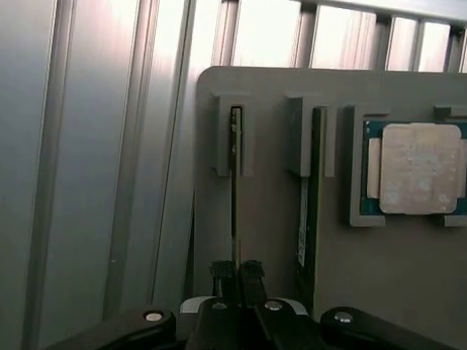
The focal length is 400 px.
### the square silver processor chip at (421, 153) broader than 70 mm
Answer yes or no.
No.

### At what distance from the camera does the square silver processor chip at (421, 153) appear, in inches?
7.4

